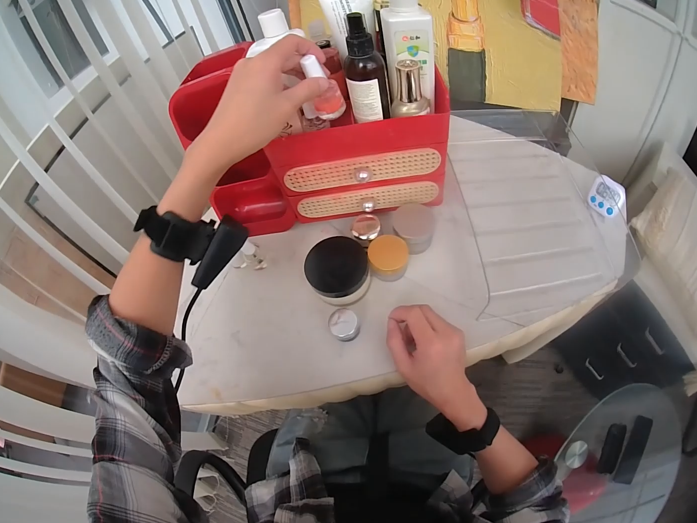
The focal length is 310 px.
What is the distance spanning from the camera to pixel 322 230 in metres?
0.45

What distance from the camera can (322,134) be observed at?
318mm

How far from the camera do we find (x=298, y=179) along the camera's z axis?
0.36 m

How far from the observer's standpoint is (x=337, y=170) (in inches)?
13.95

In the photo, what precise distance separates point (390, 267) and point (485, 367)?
32.80 inches

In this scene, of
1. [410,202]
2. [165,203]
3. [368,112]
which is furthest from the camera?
[410,202]

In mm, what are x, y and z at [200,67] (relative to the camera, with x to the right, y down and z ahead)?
(-208, -271, 330)

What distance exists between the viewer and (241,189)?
0.46 meters

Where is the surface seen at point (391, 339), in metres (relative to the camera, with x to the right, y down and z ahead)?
(0.048, 0.087, 0.330)

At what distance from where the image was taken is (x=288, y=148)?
32.7cm

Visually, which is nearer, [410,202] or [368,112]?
[368,112]

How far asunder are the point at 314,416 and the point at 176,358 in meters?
0.35

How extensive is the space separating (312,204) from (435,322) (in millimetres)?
222

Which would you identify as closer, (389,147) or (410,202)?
(389,147)

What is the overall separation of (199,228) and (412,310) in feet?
0.74

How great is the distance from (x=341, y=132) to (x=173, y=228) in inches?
8.00

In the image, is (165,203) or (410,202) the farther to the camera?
(410,202)

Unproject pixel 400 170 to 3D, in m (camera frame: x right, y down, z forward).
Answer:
(0.064, -0.109, 0.355)

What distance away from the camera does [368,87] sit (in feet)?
0.88

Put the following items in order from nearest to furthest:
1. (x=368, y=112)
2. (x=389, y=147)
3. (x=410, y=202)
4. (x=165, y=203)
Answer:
(x=165, y=203) < (x=368, y=112) < (x=389, y=147) < (x=410, y=202)

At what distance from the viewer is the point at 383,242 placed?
38.2cm

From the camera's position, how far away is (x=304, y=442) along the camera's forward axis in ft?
1.49

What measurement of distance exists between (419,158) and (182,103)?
304 mm
